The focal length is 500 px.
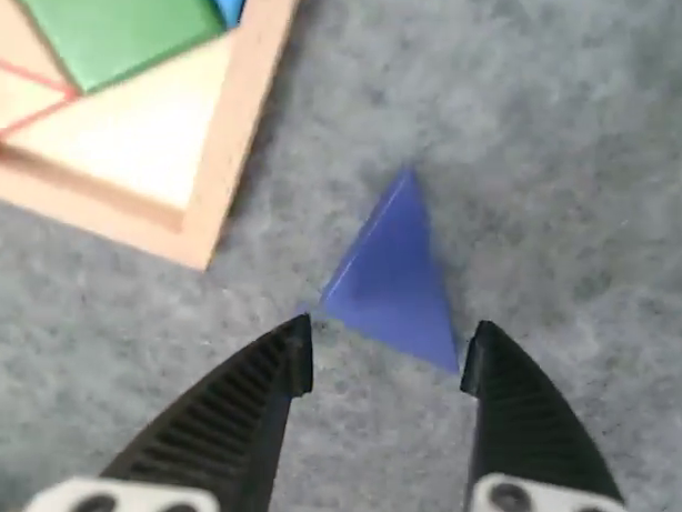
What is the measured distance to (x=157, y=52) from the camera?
0.112 meters

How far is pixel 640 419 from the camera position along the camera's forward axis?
0.168 meters

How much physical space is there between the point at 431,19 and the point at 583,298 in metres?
0.089

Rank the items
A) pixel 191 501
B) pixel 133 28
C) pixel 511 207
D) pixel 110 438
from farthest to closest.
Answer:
pixel 110 438
pixel 511 207
pixel 133 28
pixel 191 501

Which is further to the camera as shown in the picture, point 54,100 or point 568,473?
point 54,100

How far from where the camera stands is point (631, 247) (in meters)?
0.138

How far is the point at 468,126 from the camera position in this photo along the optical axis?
0.124 metres

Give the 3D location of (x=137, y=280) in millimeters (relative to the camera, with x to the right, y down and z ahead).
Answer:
(-61, 7, 151)

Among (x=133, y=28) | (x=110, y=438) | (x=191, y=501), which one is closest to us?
(x=191, y=501)

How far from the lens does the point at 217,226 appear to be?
0.131m

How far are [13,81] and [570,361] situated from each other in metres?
0.171

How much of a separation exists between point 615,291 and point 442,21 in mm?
90

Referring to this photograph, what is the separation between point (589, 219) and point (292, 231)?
80 millimetres

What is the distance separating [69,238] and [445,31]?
115 millimetres

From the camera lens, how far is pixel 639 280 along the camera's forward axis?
0.143 m

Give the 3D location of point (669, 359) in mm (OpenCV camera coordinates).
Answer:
(100, 32, 156)

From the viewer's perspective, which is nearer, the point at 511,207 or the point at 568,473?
the point at 568,473

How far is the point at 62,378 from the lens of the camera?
17.1 cm

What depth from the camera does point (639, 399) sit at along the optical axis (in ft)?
0.539

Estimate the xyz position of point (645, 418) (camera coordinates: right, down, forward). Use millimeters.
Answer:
(100, 53, 168)

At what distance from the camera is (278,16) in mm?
107

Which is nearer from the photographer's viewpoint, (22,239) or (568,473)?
(568,473)

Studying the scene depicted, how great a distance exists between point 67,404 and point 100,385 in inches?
0.68
